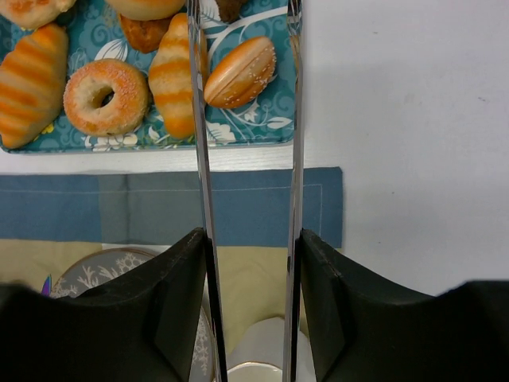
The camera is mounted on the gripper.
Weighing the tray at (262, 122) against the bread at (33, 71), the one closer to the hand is the tray.
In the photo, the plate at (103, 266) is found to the left of the gripper.
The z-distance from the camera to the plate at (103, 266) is 355 mm.
